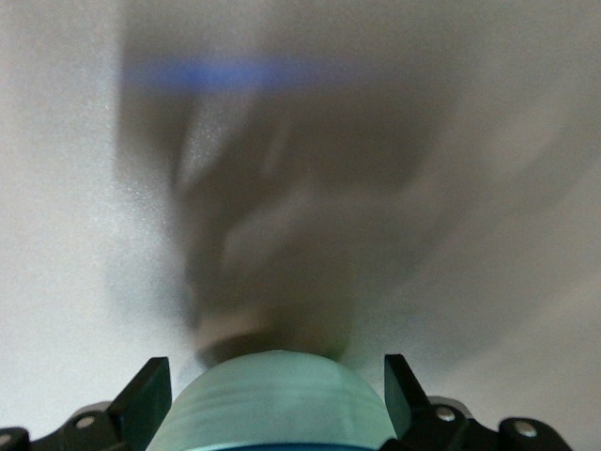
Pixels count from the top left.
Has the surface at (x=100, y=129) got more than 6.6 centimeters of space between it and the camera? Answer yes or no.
yes

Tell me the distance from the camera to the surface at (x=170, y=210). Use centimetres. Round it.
13 centimeters, roughly.

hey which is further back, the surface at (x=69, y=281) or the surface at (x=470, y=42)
The more distant is the surface at (x=69, y=281).

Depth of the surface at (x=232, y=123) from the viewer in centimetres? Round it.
I'd estimate 11 centimeters.

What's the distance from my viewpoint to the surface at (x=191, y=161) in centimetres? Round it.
About 12 centimeters.

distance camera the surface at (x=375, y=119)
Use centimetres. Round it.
11 centimeters or so.

